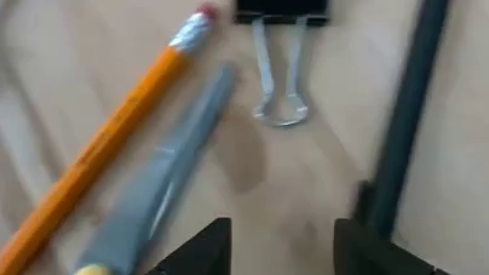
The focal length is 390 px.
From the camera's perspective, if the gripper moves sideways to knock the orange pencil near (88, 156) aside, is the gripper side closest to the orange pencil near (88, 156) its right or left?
left
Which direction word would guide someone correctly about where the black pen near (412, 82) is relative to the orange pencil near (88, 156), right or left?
right
